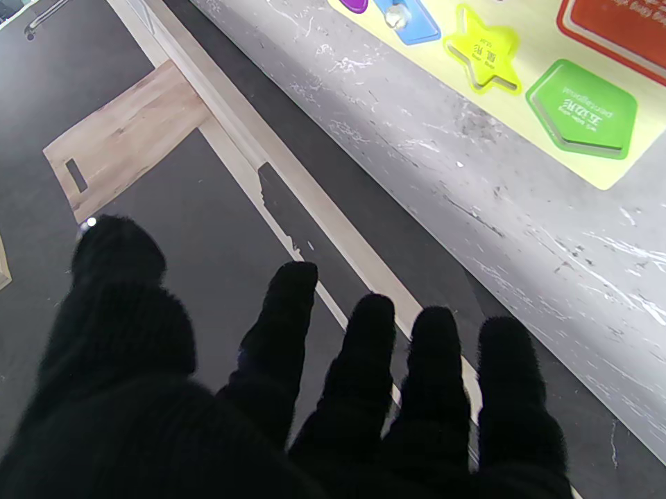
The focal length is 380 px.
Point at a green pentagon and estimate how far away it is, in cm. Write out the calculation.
Position in the image: (583, 114)
Edge pixels: (532, 86), (630, 140)
Span in the image = √((630 - 532)² + (140 - 86)²) = 112 px
Physical span ≈ 4.6 cm
Distance from the camera = focal length · physical span / span in the image = 380 · 4.6 / 112 = 15.6 cm
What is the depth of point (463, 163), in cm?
29.0
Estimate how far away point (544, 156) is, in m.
0.21
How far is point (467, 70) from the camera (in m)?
0.20
